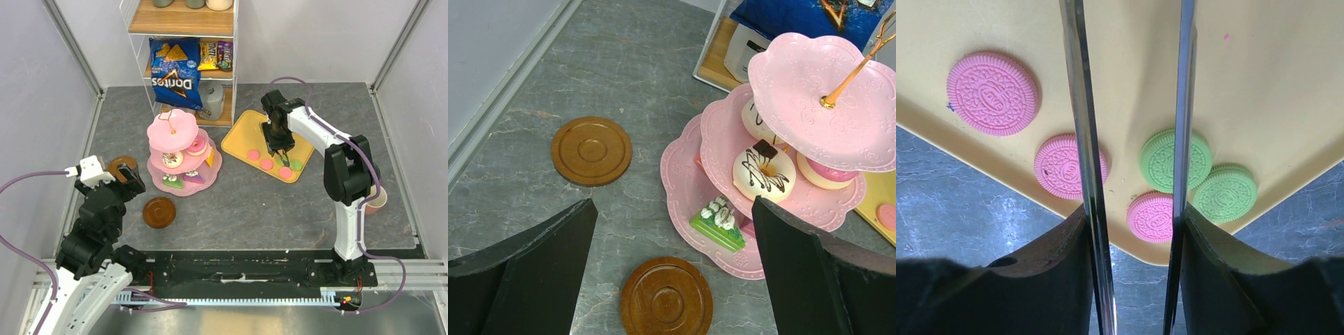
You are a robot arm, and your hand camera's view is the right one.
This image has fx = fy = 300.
From the fingertips, the distance to the yellow tray seen at (1279, 84) comes to 10.4 cm.
From the fingertips, the distance to the pink macaron seen at (1149, 218) comes to 6.5 cm.
